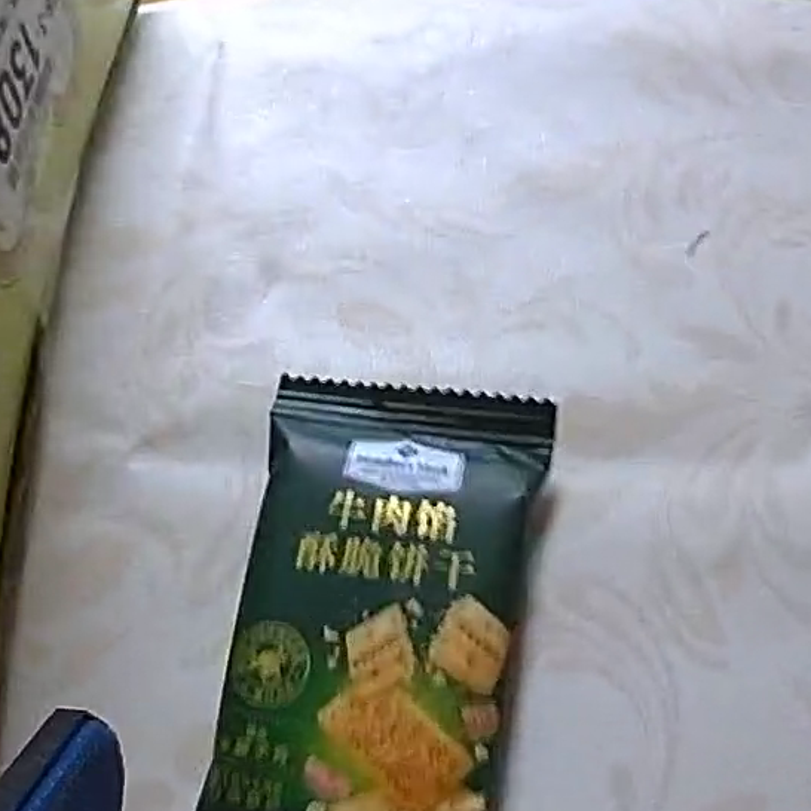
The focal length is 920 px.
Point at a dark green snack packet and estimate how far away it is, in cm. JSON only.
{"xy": [346, 805], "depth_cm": 13.8}
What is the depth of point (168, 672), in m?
0.15
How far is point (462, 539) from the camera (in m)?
0.16
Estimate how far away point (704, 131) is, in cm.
21.2
